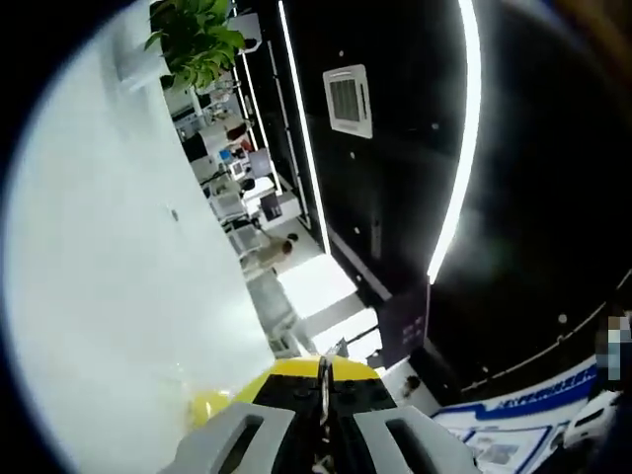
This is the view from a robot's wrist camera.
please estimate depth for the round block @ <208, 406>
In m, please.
0.186 m.
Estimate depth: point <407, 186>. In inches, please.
89.4 in.
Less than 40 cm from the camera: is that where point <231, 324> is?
No.
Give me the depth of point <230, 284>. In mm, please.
787 mm.
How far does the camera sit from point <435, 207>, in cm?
205.8 cm.
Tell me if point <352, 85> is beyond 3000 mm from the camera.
No.
